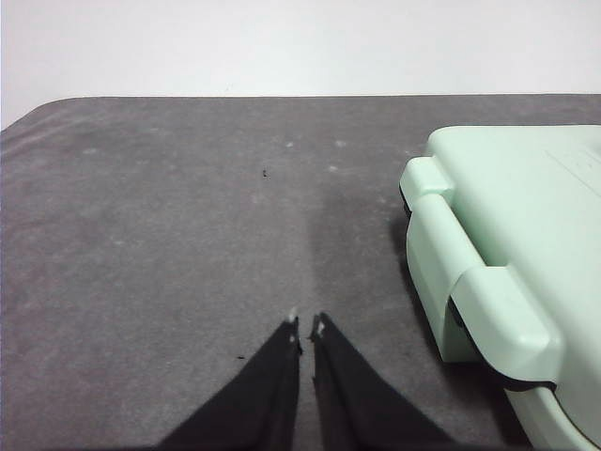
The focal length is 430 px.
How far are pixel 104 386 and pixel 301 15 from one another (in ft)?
1.875

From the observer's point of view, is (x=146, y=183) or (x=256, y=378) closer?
(x=256, y=378)

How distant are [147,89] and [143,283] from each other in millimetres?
467

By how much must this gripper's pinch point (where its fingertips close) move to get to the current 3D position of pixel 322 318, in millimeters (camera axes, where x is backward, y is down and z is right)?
(-10, -1, 4)

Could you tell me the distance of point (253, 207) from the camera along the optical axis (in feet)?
1.314

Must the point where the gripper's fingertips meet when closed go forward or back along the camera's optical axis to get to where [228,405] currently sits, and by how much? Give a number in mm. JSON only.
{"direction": "back", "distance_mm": 46}

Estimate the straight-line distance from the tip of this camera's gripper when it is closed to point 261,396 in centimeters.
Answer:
4.5

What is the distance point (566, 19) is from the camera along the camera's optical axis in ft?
2.151

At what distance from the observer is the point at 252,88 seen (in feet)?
2.251

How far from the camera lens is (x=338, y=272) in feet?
1.055

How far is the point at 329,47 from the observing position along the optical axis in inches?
25.97

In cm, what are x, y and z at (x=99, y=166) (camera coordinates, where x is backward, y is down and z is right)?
(-46.8, -6.5, -22.8)

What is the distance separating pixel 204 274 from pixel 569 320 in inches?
9.27

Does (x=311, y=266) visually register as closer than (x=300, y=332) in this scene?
No

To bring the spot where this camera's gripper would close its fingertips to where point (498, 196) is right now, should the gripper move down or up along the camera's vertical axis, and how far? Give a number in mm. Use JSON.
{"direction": "up", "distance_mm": 46}

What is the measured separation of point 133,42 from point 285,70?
0.748 feet

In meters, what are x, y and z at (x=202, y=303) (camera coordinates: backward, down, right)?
(-0.294, 0.054, -0.072)

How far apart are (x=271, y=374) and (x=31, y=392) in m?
0.217

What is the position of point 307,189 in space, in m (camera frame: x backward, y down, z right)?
(-0.430, -0.037, 0.000)

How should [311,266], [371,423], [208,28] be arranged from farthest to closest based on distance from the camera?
[208,28]
[311,266]
[371,423]

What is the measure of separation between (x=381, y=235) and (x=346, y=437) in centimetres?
29.5

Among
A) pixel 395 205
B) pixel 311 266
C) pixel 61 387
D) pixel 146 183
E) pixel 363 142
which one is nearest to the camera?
pixel 61 387

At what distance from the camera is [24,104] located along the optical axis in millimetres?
678

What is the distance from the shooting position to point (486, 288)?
19.1 centimetres

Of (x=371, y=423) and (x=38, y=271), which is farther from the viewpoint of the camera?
(x=38, y=271)

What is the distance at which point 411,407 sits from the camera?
76mm

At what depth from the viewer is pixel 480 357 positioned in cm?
18.4
